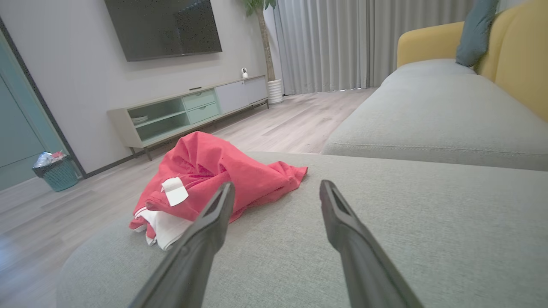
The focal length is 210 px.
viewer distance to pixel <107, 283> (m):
0.27
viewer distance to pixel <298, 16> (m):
3.44
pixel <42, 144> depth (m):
1.60
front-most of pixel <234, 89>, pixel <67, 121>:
pixel <67, 121>
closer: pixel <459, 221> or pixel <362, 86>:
pixel <459, 221>
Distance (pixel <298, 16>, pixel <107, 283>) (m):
4.22
